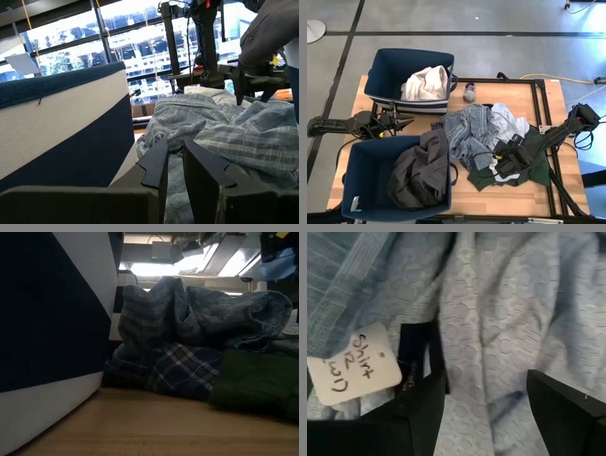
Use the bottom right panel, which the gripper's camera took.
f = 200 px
### So how far away from us is the point at <486, 289> in this picture?
A. 5.7 cm B. 10.9 cm
B

### Checking: how far is the point at <462, 366> from my camera right now?
A. 5.3 cm B. 10.0 cm
B

### What distance is the point at <398, 397> from the camera at?
A. 4.1 cm B. 1.4 cm C. 2.4 cm D. 7.2 cm
D

### In this image, is the point at <514, 374> over 25 cm away from the camera?
A. No B. Yes
A

### How far away from the viewer does the point at <517, 271> sit?
A. 10.6 cm B. 19.4 cm
A

### how far apart the point at <398, 397> and the point at <517, 271>
A. 8.5 cm B. 20.9 cm C. 32.8 cm D. 13.4 cm
A

### Camera distance of the point at <550, 292>?
A. 5.3 cm B. 41.7 cm C. 20.9 cm D. 10.5 cm
D

